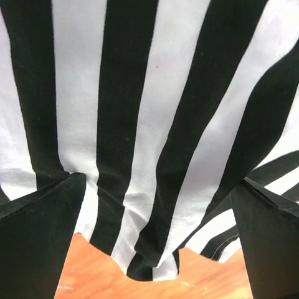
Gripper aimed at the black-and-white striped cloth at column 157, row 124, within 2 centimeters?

no

